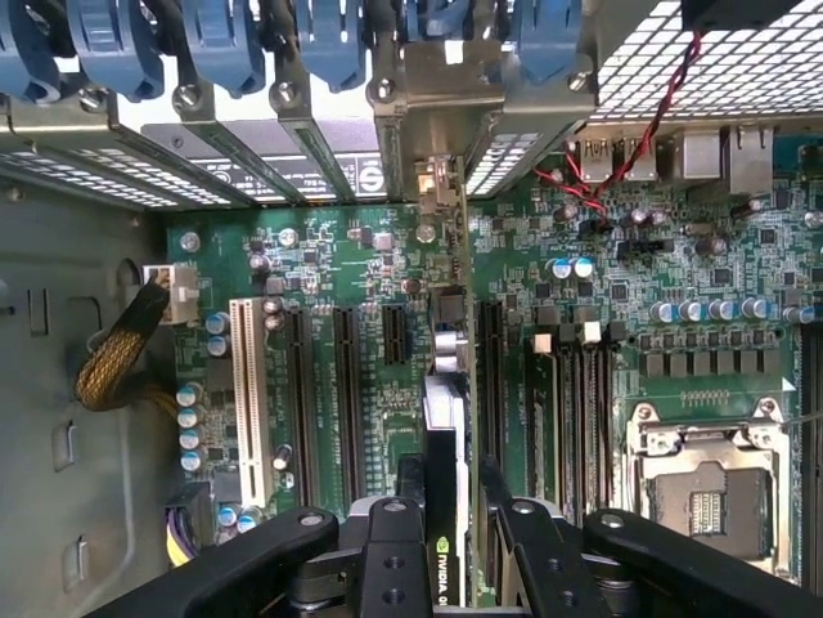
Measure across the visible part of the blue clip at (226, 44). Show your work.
Physical span ≈ 1.2 cm
Edge pixels: (192, 53), (257, 36)
Apparent span = √((257 − 192)² + (53 − 36)²) = 67 px
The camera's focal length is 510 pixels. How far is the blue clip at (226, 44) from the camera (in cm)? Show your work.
Depth = focal length × physical span / apparent span = 510 × 1.2 / 67 = 9.1 cm
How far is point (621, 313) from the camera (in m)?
0.219
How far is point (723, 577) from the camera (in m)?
0.084
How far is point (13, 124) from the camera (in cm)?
10.4
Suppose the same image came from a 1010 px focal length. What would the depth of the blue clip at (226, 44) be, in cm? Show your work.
Depth = focal length × physical span / apparent span = 1010 × 1.2 / 67 = 18.1 cm
